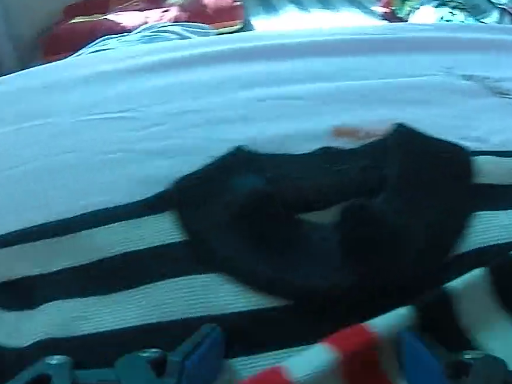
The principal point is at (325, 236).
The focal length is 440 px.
**Question:** What is the position of the black collar expressed in the camera frame? Axes: x right, y up, z forward. Answer in cm.
**Answer:** (4.4, 2.3, 21.1)

